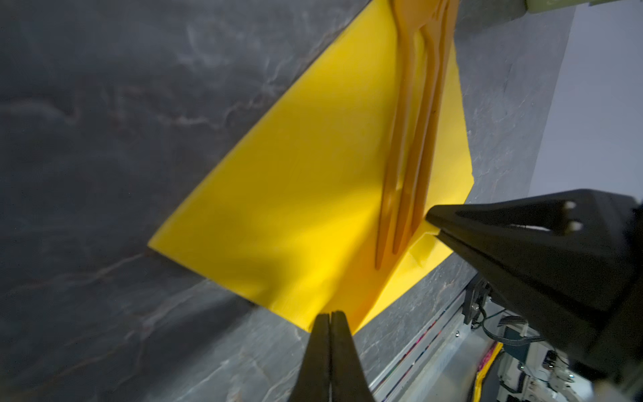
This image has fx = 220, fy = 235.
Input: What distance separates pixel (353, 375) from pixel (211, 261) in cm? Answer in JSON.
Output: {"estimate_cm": 5.9}
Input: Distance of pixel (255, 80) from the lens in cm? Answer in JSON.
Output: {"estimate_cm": 8.2}
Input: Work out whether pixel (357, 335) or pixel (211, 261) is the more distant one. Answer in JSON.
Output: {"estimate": "pixel (357, 335)"}
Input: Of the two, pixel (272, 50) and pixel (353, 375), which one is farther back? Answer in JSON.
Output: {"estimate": "pixel (272, 50)"}
